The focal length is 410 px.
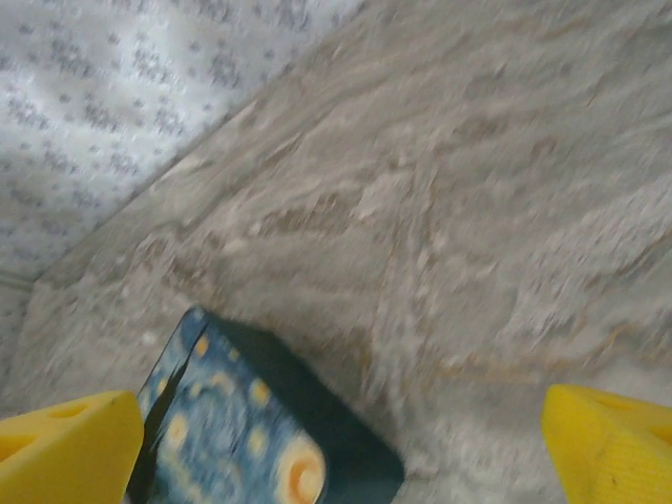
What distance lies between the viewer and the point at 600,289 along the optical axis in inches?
8.34

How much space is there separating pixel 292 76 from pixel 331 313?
30.2 centimetres

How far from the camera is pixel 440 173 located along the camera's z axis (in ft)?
0.98

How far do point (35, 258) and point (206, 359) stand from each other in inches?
29.11

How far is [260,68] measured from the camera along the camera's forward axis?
51.0 cm

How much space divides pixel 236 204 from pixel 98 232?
0.37 metres

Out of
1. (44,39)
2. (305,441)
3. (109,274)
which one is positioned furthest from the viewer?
(109,274)

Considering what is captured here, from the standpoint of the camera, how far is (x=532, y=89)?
0.28m

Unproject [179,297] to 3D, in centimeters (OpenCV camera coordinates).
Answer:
(-17.7, 5.0, 45.7)

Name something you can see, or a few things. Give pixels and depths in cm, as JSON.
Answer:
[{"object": "box lid", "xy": [237, 431], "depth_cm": 22.8}]

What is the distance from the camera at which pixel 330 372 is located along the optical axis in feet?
0.97

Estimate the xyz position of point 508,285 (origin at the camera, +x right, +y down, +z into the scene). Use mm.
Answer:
(101, 19, 241)

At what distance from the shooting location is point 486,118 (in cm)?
29.2

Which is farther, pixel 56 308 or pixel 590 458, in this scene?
pixel 56 308

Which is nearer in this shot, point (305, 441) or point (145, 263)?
point (305, 441)

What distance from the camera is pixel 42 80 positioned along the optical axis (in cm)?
49.1

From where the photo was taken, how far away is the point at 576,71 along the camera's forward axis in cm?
26.2

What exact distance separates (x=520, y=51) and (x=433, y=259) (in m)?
0.17
